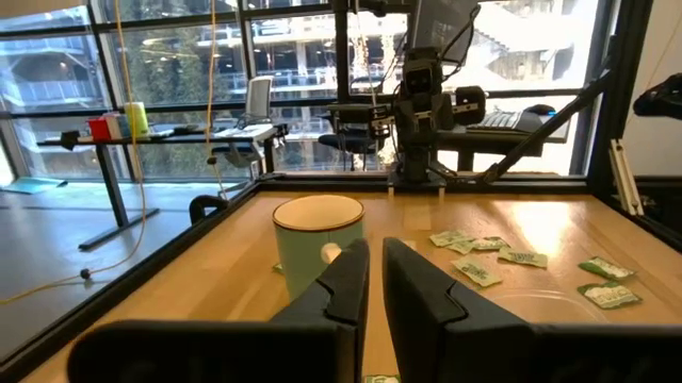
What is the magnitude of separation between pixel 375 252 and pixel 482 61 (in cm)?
256.0

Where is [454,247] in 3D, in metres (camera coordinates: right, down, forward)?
(0.164, 0.078, 0.513)

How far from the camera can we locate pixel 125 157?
11.871ft

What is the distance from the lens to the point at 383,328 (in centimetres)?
35.6

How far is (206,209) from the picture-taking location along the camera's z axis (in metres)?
0.69

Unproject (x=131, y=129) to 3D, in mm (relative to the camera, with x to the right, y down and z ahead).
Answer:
(-1329, -411, 2137)

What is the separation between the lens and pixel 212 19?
2.90 metres

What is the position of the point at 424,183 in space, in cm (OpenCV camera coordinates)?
(17.4, -2.5, 74.8)

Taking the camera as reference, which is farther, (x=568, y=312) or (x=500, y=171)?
(x=500, y=171)

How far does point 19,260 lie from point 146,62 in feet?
6.37

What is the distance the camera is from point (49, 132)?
144.32 inches

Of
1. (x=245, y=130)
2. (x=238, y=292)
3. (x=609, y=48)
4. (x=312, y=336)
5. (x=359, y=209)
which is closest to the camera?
(x=312, y=336)

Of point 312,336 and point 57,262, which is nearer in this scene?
point 312,336

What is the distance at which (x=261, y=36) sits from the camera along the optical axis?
303.7cm

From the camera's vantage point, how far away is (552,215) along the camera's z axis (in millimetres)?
609

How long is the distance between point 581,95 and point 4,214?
15.112 ft

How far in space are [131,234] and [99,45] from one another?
1.88 meters

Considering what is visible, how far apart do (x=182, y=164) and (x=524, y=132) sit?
3.52 metres

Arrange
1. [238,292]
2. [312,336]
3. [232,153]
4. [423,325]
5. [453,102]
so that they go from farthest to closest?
[232,153]
[453,102]
[238,292]
[423,325]
[312,336]

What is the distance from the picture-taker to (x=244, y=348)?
3.5 centimetres

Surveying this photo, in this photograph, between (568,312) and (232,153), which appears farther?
(232,153)

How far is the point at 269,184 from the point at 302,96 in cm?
251.3

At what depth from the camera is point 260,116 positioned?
2.97 metres
